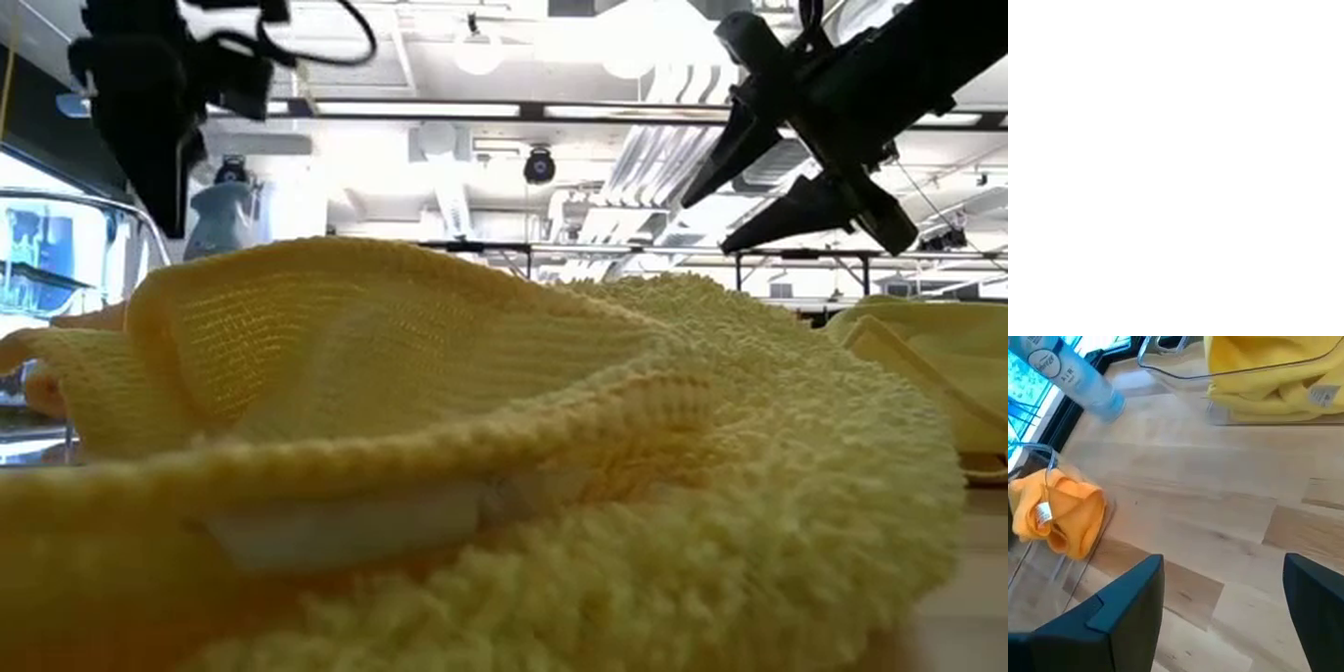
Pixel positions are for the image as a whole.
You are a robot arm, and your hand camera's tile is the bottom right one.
### hmm, the orange towel at (1060,512)... left of my hand or right?
Left.

### Checking: how far is the orange towel at (1060,512) from my camera right now in inches?
14.3 in.

